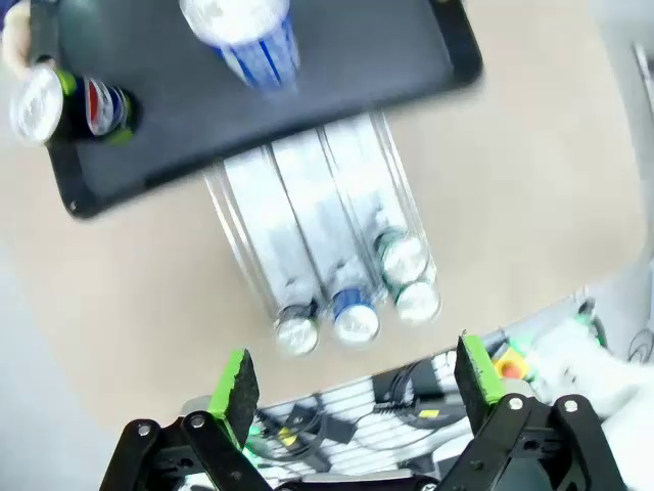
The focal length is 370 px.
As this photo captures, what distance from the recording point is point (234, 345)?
0.569 m

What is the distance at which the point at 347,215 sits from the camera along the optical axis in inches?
20.28

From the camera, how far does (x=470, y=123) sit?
1.601ft

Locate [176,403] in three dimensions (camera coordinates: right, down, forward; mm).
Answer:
(-286, 255, 598)

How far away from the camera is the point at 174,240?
1.722 ft

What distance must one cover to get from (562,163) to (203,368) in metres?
0.684

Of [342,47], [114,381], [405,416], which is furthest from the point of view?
[405,416]

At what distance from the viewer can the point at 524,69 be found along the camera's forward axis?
467 mm

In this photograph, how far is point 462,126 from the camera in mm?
489

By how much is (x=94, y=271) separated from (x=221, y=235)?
0.245m

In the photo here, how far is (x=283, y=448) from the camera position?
768 millimetres

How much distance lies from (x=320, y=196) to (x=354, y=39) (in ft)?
0.730

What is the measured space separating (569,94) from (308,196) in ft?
1.522

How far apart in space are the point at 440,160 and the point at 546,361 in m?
0.494

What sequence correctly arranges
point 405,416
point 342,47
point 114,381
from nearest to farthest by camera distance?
1. point 342,47
2. point 114,381
3. point 405,416

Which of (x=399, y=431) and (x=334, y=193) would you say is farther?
(x=399, y=431)

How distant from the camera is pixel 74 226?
0.514 metres

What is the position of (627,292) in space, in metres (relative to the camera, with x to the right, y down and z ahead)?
(1.510, 0.147, 1.466)

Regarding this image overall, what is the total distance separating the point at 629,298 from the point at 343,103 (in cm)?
187.9

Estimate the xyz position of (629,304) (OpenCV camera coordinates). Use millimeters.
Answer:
(1551, 215, 1484)

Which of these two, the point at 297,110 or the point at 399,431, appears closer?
the point at 297,110

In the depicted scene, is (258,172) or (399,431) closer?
(258,172)

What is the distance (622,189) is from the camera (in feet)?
1.691
